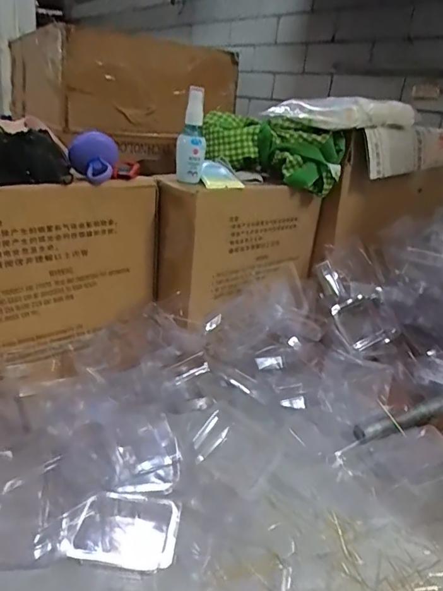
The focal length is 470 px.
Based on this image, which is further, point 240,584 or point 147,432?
point 147,432

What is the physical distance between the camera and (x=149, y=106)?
0.877 m

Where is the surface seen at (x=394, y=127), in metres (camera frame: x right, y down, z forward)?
(0.288, -0.279, 0.780)

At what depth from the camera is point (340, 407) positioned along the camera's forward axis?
0.638 meters

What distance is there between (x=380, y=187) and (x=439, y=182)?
7.32 inches

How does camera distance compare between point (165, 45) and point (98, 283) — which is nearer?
point (98, 283)

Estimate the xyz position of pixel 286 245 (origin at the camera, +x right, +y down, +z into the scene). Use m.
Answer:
(0.105, -0.080, 0.760)

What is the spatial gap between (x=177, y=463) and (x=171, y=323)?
20.0 cm

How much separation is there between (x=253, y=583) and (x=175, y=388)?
26.0cm

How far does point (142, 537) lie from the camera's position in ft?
1.380

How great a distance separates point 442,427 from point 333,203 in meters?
0.374

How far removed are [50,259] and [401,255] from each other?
1.792 ft

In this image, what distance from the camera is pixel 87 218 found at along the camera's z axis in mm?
574

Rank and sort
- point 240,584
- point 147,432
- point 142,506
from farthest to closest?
point 147,432
point 142,506
point 240,584

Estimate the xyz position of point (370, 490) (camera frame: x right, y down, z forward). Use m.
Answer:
(0.163, 0.213, 0.513)

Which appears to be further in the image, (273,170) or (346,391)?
(273,170)

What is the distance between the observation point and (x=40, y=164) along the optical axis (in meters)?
0.551

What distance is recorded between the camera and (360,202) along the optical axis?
812mm

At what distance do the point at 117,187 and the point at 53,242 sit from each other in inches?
4.37

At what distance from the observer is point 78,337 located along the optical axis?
623mm

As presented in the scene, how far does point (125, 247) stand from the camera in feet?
2.071

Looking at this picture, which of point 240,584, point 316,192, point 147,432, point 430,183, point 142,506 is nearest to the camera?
point 240,584

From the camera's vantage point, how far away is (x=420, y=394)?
2.143 ft
